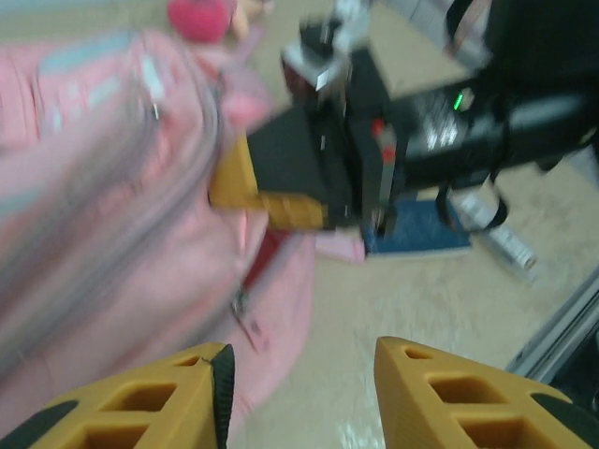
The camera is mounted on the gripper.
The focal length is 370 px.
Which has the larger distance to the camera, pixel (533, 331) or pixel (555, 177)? pixel (555, 177)
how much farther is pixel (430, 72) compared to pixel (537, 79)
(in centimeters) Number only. 47.8
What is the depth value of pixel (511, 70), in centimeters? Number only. 15.5
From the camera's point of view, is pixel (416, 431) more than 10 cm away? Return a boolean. false
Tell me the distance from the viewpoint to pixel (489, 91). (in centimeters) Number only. 17.1
